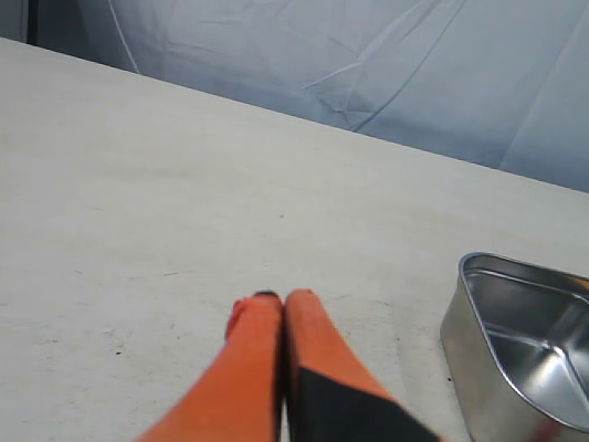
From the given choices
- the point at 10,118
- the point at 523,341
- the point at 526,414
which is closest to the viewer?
the point at 526,414

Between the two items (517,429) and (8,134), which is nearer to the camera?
(517,429)

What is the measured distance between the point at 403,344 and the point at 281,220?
6.01 inches

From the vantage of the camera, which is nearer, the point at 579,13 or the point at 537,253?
the point at 537,253

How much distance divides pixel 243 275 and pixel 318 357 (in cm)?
32.6

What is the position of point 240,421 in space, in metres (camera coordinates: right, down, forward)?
(-0.007, 0.026, 0.071)

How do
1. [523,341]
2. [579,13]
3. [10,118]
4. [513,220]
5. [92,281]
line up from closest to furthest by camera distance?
[92,281] < [523,341] < [10,118] < [513,220] < [579,13]

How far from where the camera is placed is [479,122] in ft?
2.527

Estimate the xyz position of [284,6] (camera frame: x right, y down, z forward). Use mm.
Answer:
(-12, -271, 674)

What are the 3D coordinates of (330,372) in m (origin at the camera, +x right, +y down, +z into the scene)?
(0.005, 0.023, 0.085)

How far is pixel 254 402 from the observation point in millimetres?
76

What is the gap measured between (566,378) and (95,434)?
13.26 inches

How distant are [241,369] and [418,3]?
68.2cm

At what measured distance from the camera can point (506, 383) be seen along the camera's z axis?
312 mm

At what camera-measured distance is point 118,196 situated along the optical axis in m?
0.445

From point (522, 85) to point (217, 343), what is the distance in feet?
1.924

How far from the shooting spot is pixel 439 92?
0.745 metres

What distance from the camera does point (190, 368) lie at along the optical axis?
1.080 feet

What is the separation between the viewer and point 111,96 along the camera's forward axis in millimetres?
588

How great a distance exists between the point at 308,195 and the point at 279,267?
0.128 meters

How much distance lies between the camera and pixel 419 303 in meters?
0.449

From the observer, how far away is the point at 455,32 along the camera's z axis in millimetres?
699

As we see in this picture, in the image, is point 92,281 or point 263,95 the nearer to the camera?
point 92,281
